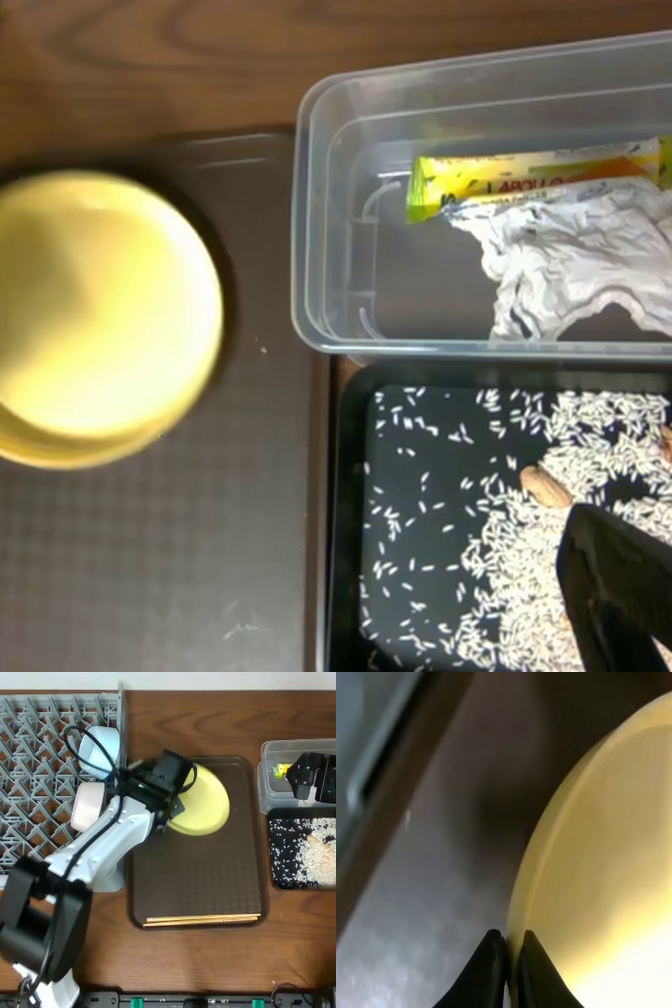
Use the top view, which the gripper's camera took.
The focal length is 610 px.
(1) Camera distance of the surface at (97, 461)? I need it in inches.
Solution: 14.5
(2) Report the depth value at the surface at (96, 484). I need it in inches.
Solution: 15.1
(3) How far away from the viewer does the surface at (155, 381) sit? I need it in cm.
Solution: 38.4
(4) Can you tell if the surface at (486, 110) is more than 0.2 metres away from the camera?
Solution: yes
